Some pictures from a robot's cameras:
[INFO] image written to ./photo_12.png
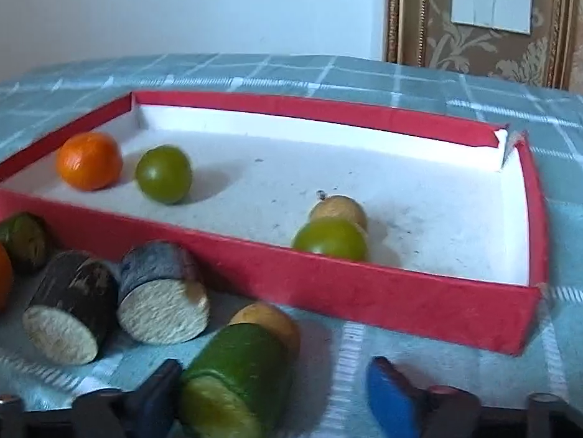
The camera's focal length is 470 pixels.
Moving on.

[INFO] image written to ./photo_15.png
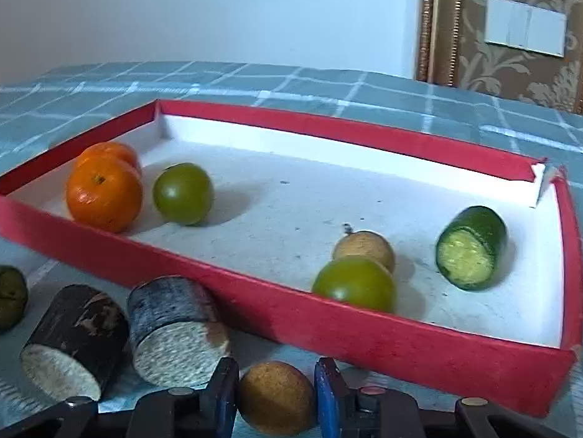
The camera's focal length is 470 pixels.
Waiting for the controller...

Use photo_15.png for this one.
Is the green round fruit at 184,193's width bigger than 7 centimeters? no
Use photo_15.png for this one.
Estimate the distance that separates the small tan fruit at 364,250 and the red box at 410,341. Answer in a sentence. The direct distance between the small tan fruit at 364,250 and the red box at 410,341 works out to 5.8 centimeters.
